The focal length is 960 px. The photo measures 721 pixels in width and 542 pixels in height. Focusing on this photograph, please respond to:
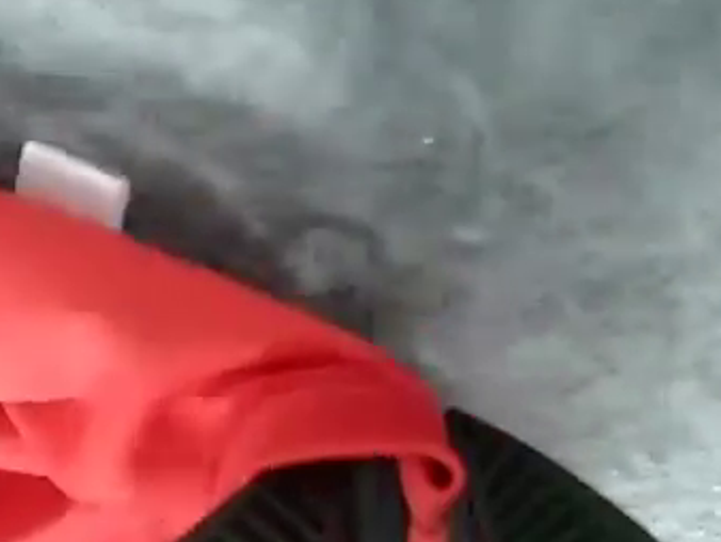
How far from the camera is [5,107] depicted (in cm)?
12.8

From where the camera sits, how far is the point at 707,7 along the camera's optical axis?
0.332 ft

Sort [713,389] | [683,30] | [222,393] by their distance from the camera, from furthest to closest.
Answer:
1. [713,389]
2. [222,393]
3. [683,30]

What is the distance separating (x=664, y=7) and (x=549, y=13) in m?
0.012

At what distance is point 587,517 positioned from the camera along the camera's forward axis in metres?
0.109

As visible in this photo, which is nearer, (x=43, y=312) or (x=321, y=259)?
(x=43, y=312)

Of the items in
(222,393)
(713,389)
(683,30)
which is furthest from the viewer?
(713,389)

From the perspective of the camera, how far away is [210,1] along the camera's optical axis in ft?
0.363

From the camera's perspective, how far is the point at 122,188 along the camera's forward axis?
0.426 ft

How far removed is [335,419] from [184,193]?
39mm

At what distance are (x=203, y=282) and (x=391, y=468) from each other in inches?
1.29

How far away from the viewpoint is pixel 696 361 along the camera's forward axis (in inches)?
5.84

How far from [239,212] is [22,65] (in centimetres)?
3.2

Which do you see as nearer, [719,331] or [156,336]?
[156,336]

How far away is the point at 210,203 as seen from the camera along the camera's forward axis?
0.137m

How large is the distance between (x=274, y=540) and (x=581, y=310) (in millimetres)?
60

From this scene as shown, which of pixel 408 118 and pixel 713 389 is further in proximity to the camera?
pixel 713 389

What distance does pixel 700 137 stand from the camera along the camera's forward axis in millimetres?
114

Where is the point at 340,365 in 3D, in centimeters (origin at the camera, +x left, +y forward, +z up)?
(0.3, 12.7, -1.2)

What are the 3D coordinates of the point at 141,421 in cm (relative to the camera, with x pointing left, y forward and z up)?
(2.7, 12.3, -1.9)

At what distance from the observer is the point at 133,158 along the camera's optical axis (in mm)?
132

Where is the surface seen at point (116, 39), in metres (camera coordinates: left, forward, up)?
(0.028, 0.117, 0.027)

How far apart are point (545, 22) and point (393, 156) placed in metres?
0.028
